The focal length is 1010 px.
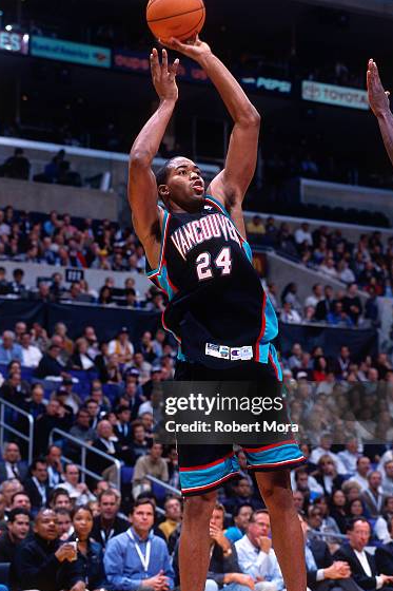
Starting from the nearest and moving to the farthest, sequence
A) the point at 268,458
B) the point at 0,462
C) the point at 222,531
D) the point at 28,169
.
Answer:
the point at 268,458, the point at 222,531, the point at 0,462, the point at 28,169

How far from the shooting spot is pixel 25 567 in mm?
8066

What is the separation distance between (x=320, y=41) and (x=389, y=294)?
422 inches

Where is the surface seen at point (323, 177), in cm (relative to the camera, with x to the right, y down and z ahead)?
(363, -335, 2873)

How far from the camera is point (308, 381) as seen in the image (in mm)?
15955

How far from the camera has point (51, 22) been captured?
2716 centimetres

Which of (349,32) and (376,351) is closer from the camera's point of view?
(376,351)

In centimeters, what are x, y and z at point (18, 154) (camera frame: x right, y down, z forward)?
(-402, -317, 2279)

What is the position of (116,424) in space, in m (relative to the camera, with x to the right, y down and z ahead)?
(-1.03, 1.66, 12.96)

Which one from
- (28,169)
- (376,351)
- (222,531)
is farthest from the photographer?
(28,169)

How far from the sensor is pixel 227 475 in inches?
195

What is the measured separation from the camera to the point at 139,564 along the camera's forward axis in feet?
29.5

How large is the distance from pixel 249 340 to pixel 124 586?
14.6 feet

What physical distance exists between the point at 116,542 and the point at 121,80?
18.8m

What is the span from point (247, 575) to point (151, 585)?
93cm

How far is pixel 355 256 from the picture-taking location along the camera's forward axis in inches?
931

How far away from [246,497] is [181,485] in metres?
6.97

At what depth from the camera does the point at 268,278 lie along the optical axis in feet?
76.5

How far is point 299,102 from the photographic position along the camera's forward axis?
1068 inches

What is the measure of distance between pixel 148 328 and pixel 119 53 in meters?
10.8

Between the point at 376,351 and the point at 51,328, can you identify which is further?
the point at 376,351

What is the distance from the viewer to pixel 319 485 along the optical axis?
42.9 ft

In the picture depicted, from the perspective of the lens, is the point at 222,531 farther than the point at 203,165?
No
